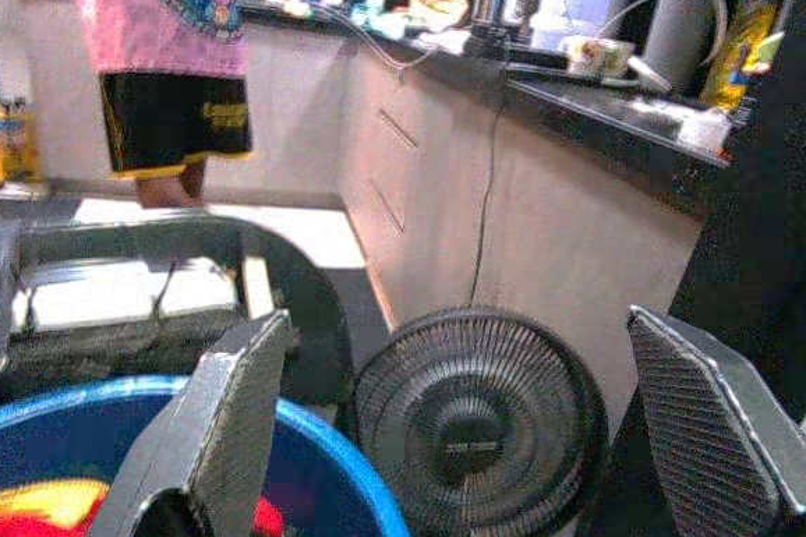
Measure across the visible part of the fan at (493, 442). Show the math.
Physical size ~ 30.9 cm
Endpoints: (423, 318), (547, 536)
Size in pixels = sqrt((547 - 423)**2 + (536 - 318)**2) = 251 px
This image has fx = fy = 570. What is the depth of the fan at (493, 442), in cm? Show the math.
Depth = focal length * physical size / size in pixels = 570 * 30.9 / 251 = 70.2 cm
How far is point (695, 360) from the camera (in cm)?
8.4
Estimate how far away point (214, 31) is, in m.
1.227
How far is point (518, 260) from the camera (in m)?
0.898
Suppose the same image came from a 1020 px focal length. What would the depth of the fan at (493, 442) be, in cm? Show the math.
Depth = focal length * physical size / size in pixels = 1020 * 30.9 / 251 = 125.6 cm
